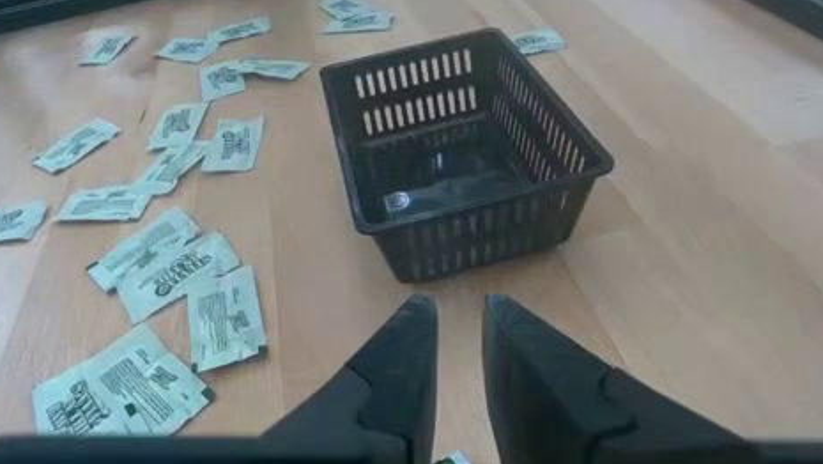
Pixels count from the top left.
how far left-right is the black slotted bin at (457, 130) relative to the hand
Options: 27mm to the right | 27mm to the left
27mm to the right
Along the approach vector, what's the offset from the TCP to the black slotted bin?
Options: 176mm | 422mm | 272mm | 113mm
272mm
